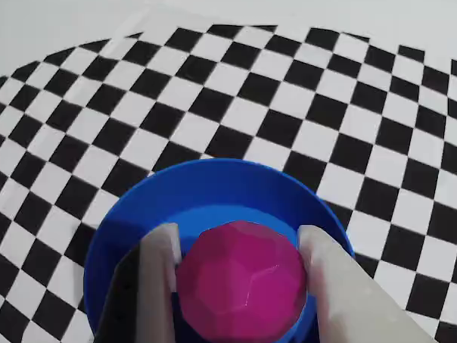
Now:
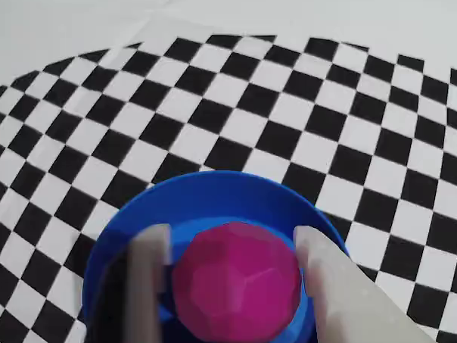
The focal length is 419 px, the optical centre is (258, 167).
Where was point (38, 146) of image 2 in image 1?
[39, 136]
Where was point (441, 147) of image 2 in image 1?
[442, 137]
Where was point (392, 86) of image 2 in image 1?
[393, 76]
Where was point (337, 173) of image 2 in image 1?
[337, 161]
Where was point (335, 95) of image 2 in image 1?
[336, 84]
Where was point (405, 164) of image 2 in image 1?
[406, 154]
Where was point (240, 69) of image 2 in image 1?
[240, 58]
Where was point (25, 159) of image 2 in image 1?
[25, 149]
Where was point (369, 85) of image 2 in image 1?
[370, 75]
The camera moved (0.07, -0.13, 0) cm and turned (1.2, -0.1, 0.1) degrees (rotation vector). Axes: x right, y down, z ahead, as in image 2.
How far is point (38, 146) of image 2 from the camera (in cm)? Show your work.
Same point in image 1: (39, 136)
Lens distortion: too large to triangulate
Depth by eye ≈ 21.6 cm
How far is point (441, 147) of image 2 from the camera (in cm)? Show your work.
Same point in image 1: (442, 137)
Lens distortion: too large to triangulate
Depth by eye ≈ 22.1 cm
